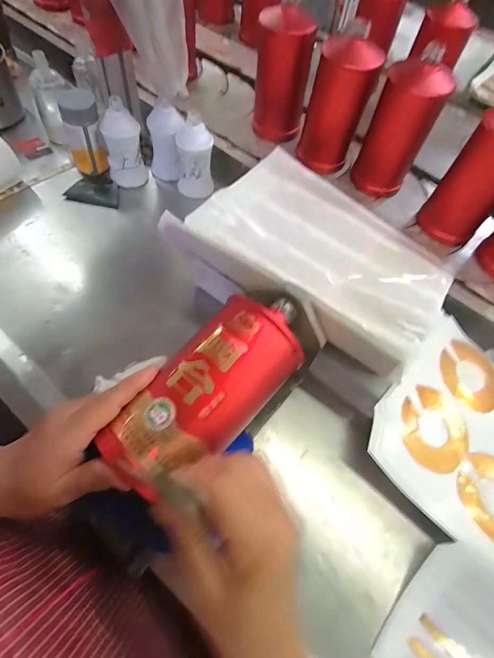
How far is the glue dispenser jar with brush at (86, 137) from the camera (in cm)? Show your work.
Edge pixels: (73, 87), (92, 176)
True size parallel to the image plane ≈ 14.0 cm
Apparent size = sqrt((92 - 73)^2 + (176 - 87)^2) = 91 px
Focal length ≈ 340 px
Depth = focal length * true size / apparent size = 340 * 14.0 / 91 = 52.3 cm
